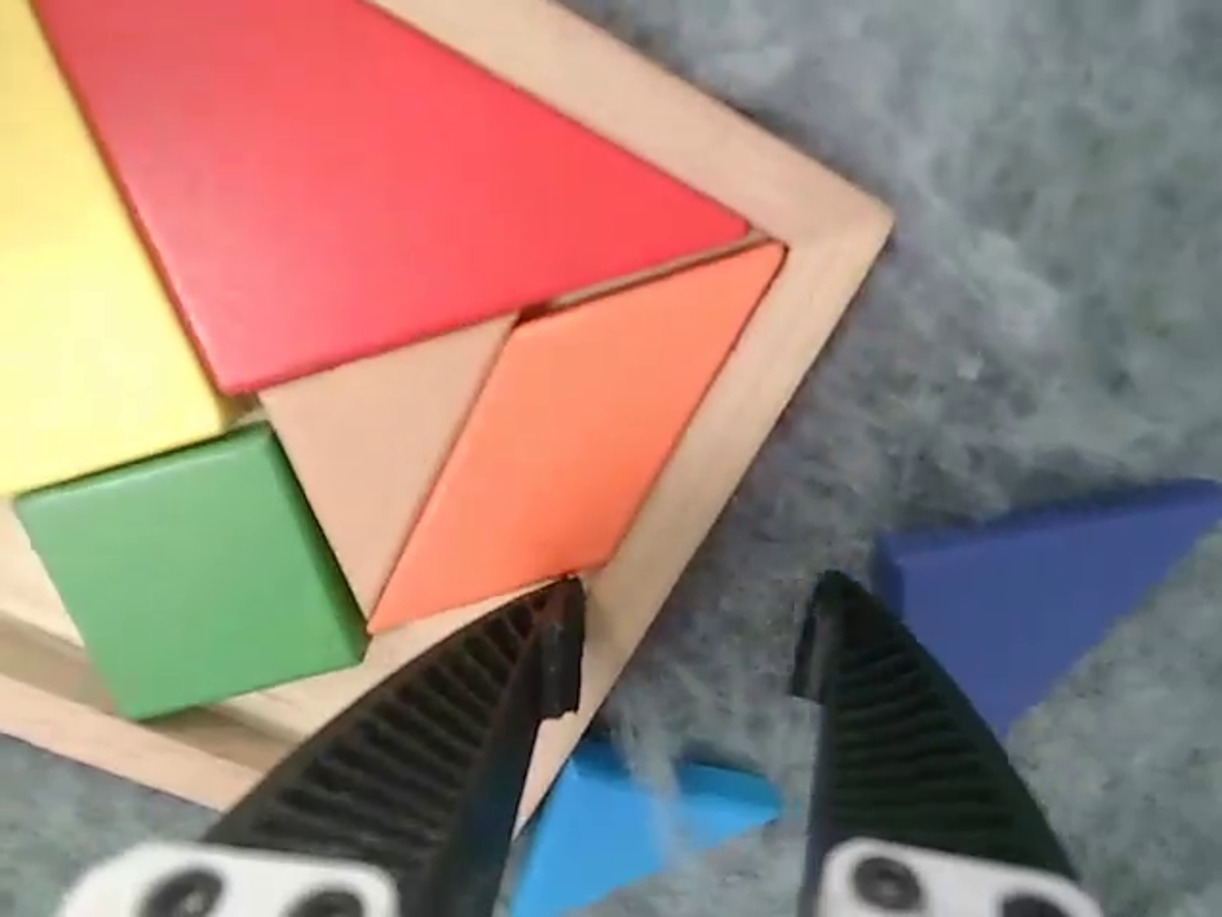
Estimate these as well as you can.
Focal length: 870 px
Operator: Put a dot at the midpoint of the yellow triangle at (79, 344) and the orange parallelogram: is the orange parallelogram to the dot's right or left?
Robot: right
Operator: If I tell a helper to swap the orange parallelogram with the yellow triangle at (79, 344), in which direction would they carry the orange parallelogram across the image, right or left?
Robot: left
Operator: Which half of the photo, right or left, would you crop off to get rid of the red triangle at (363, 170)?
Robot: left
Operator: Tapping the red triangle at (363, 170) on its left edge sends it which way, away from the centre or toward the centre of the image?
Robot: toward the centre
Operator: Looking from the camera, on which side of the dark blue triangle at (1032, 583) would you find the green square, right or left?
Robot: left
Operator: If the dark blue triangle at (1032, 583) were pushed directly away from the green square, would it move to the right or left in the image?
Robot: right
